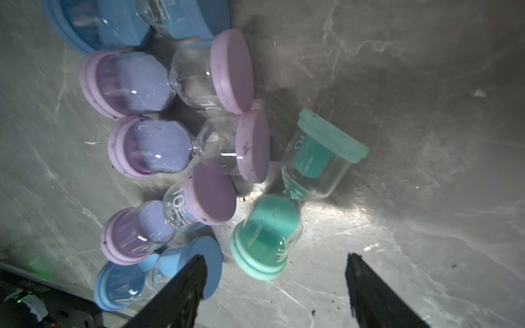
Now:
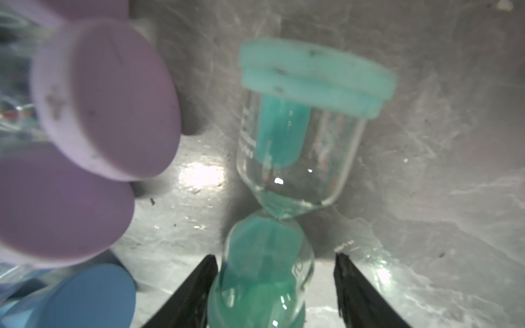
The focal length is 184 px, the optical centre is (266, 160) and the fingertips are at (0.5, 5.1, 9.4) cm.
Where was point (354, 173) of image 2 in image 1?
[378, 193]
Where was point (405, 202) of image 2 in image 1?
[418, 218]
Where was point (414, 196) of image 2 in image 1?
[425, 214]
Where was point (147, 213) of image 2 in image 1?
[240, 206]
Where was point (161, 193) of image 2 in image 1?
[249, 194]
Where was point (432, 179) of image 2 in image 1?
[439, 203]
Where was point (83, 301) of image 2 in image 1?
[201, 255]
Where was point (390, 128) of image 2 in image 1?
[405, 165]
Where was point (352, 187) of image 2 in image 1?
[377, 203]
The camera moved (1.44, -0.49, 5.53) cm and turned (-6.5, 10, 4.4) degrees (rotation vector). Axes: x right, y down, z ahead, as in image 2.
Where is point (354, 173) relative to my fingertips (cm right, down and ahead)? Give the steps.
Same point in image 1: (378, 193)
Lens distortion: small
Without the rotation = (378, 193) rotated by (6.5, -10, -4.4) degrees = (338, 163)
Shift in x = 338 - 354 = -16 px
Pixels from centre = 338 - 266 = 72 px
Depth = (focal length * move right - pixels from centre * move ahead) / shift = (184 * 1.44 - 72 * 5.53) / (-16) = (264.96 - 398.16) / (-16) = -133.2 / (-16) = 8.3 cm
Right of the camera = (x - centre x) * depth / focal length = (354 - 266) * 8.3 / 184 = 4.0 cm
Down from the camera = (y - centre y) * depth / focal length = (173 - 160) * 8.3 / 184 = 0.6 cm
Offset = (right, down, depth) - fingertips = (4.0, 0.6, 8.3) - (0.5, 5.1, 9.4) = (3.5, -4.5, -1.1) cm
Between the fingers? no
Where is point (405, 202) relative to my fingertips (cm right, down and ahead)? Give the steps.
Same point in image 1: (418, 218)
Lens distortion: small
Without the rotation = (418, 218) rotated by (6.5, -10, -4.4) degrees = (370, 182)
Shift in x = 370 - 405 = -35 px
Pixels from centre = 370 - 266 = 104 px
Depth = (focal length * move right - pixels from centre * move ahead) / shift = (184 * 1.44 - 104 * 5.53) / (-35) = (264.96 - 575.12) / (-35) = -310.16 / (-35) = 8.9 cm
Right of the camera: about 6.6 cm
Down from the camera: about 1.9 cm
Offset = (right, down, depth) - fingertips = (6.6, 1.9, 8.9) - (0.5, 5.1, 9.4) = (6.1, -3.2, -0.5) cm
Between the fingers? no
